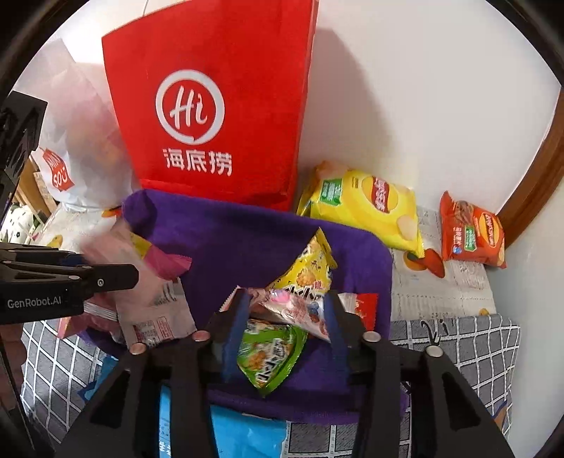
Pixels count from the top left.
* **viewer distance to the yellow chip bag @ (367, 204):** 27 cm
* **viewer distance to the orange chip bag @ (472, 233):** 27 cm
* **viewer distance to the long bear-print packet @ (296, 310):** 16 cm
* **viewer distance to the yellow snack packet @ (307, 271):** 19 cm
